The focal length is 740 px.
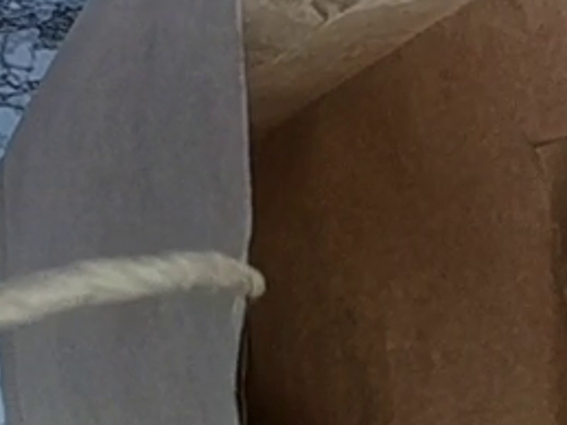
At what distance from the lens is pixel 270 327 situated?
340mm

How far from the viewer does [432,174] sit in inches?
9.60

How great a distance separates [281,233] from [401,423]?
10.5 centimetres

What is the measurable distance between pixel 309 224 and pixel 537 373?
12.5 cm

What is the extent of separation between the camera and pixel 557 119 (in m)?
0.200

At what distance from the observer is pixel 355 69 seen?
266 mm

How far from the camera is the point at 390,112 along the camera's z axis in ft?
0.852

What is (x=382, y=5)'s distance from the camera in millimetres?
201

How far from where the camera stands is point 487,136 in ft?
0.731

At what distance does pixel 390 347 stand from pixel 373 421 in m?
0.032

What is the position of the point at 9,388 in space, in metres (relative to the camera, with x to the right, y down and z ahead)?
(-0.137, 0.088, 0.346)

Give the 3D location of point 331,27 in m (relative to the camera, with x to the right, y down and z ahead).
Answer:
(0.014, -0.053, 0.209)

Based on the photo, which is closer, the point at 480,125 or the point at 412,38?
the point at 480,125

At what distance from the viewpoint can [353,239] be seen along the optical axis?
28.2 cm

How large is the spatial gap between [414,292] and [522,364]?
52 millimetres

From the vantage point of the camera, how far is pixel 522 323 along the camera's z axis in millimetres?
214

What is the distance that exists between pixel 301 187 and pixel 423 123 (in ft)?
0.260

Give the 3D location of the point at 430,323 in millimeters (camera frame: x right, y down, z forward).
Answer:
(50, 38, 248)

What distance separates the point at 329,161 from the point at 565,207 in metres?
0.113
